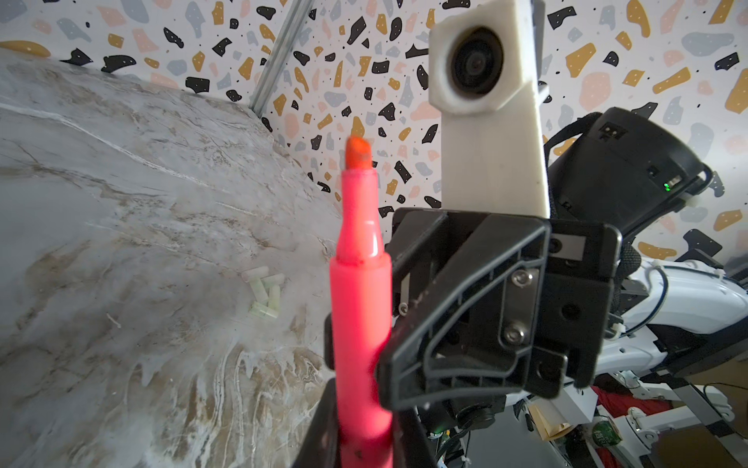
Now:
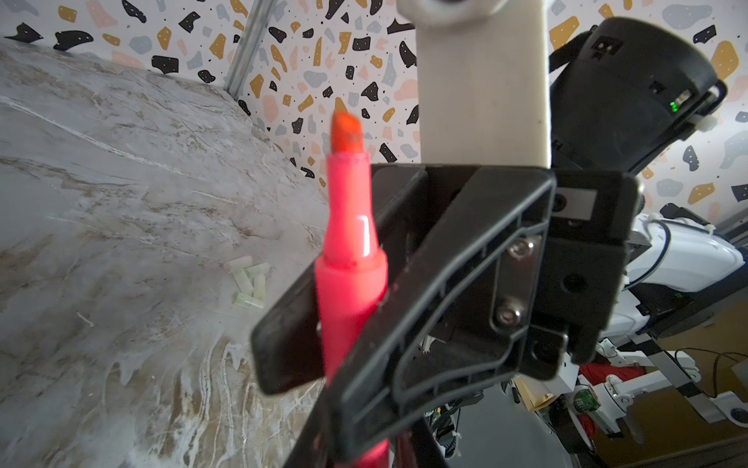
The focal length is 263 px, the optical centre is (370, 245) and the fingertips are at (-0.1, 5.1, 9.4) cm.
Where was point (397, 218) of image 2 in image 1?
[424, 250]
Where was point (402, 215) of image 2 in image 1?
[428, 248]
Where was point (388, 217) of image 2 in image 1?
[418, 248]
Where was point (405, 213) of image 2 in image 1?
[430, 246]
